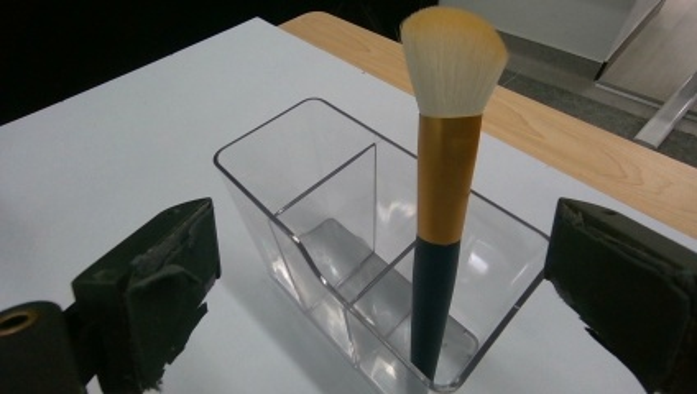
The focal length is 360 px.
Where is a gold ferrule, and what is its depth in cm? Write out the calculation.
Position in the image: (449, 135)
Endpoints: (418, 179), (470, 179)
Apparent size = 470 - 418 = 52 px
Actual size ≈ 1.7 cm
Distance = focal length × actual size / apparent size = 360 × 1.7 / 52 = 11.8 cm
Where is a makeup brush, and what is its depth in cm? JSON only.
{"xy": [456, 54], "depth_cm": 10.1}
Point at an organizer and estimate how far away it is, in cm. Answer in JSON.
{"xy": [311, 206], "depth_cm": 15.3}
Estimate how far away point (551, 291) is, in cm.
21.2
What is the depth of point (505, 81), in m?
1.481
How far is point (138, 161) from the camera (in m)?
0.305
